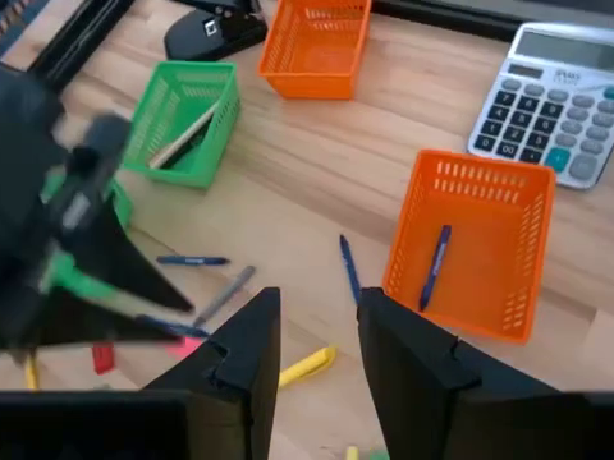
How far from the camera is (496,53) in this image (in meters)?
0.476

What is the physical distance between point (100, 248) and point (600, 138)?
431 millimetres

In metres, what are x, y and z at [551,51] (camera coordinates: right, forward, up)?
(0.242, 0.422, 0.177)

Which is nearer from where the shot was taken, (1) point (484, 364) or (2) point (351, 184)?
(1) point (484, 364)

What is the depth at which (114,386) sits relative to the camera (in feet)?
1.386

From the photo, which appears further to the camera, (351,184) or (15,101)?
(351,184)

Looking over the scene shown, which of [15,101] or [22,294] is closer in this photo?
[15,101]

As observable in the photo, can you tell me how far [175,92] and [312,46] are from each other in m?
0.188

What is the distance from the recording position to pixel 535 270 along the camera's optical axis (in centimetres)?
32.8

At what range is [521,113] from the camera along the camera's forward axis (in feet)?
1.376

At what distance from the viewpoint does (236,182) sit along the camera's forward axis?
19.18 inches

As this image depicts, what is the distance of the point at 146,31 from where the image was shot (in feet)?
2.068

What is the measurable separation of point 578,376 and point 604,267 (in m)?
0.098

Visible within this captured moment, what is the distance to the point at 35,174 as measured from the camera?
6.13 inches

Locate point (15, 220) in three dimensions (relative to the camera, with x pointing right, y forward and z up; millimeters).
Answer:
(-111, 151, 4)

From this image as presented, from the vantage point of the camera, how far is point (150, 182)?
516 mm

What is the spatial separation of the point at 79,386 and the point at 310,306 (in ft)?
0.872

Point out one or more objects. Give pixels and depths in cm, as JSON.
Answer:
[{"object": "blue pen", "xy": [435, 267], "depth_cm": 39.1}, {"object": "pencil", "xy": [186, 134], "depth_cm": 50.3}]
